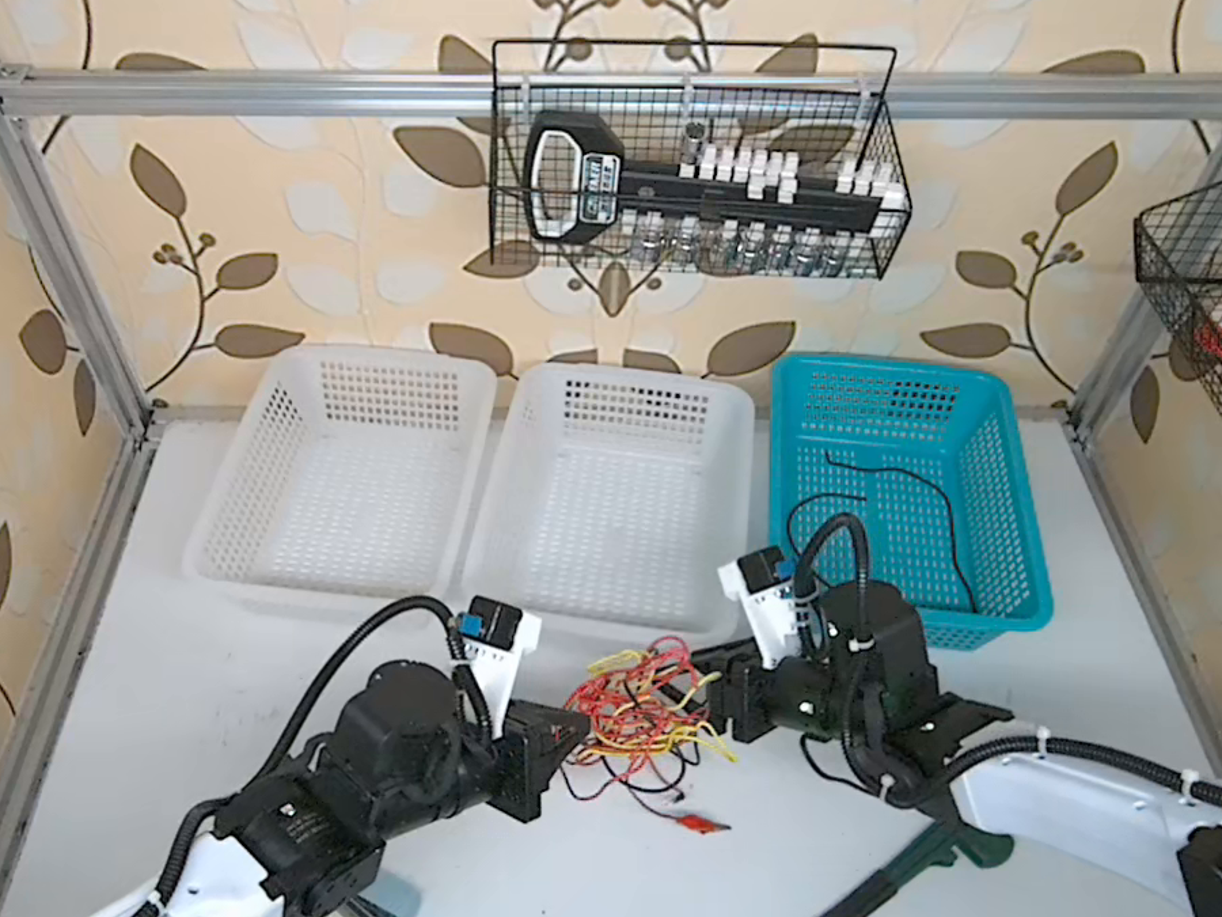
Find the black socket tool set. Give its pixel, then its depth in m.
(581, 184), 0.855 m
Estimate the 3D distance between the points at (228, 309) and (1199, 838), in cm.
102.4
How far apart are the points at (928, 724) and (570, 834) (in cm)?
35.6
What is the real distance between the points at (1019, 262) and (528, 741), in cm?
80.0
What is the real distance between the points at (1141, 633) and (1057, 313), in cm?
36.9
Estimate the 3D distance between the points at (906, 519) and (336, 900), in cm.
78.3
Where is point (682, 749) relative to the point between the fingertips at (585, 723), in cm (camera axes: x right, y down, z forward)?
7.1, 1.5, -2.0
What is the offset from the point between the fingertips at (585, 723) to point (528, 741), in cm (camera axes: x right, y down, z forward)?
-4.2, -1.0, -10.4
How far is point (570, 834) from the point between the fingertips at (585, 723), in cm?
18.7
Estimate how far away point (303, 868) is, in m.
0.56
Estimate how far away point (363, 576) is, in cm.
107.7
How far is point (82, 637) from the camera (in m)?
1.05
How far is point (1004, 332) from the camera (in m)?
1.16
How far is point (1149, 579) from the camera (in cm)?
113.0
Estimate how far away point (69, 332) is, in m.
1.13
